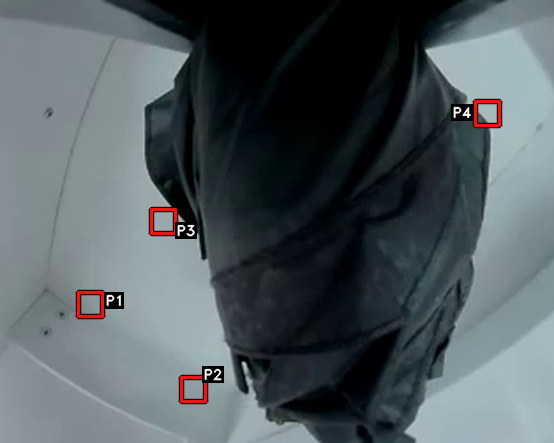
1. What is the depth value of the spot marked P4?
About 14.1 cm
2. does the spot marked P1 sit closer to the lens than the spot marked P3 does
No
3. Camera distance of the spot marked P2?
About 32.6 cm
